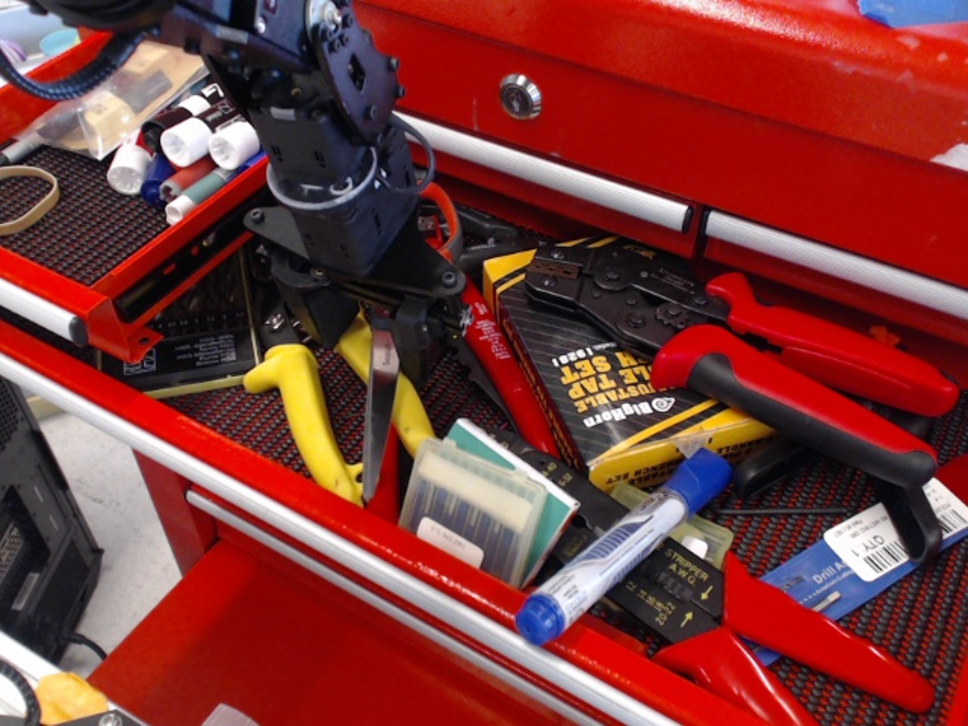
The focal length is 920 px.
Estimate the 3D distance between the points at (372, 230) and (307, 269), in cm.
5.3
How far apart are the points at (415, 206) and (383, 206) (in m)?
0.024
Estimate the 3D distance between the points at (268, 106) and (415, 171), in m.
0.075
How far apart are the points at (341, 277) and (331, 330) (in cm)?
6.3
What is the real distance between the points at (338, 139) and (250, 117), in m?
0.033
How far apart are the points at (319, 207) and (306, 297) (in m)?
0.078
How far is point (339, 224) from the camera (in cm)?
32.9
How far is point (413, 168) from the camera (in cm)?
35.4
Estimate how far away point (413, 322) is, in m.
0.357
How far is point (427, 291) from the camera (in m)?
0.346
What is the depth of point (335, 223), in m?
0.329
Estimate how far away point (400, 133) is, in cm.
33.7
